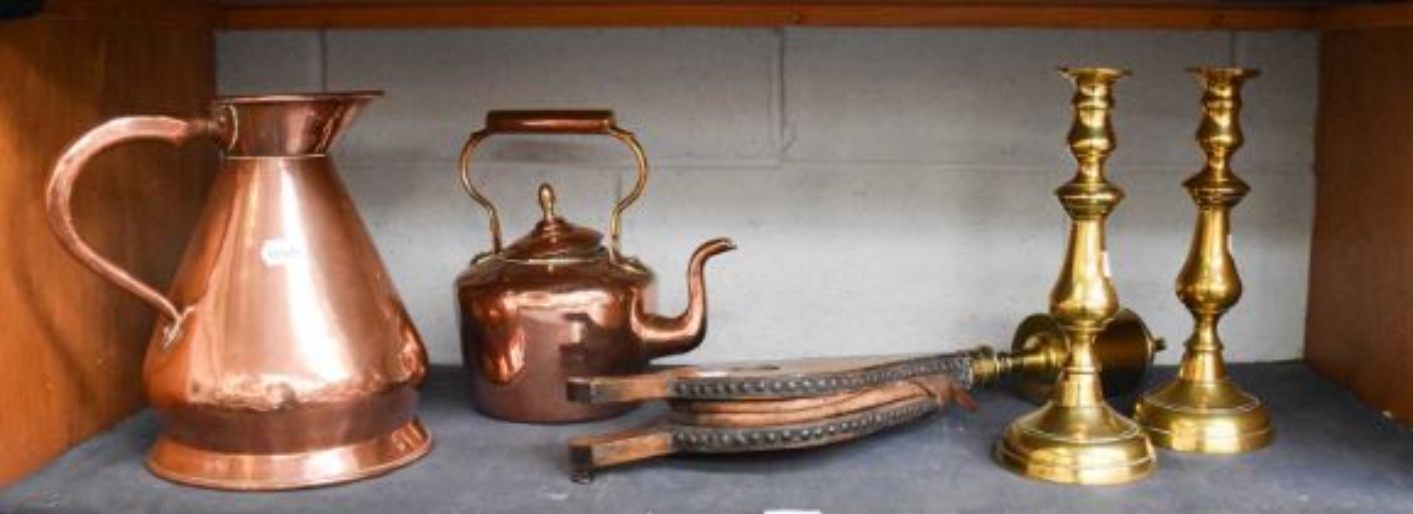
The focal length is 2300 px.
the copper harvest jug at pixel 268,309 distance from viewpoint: 1.6 m
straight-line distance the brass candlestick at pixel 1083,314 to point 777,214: 0.4 m
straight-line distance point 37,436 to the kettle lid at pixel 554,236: 0.4 m
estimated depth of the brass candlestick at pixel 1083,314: 1.7 m
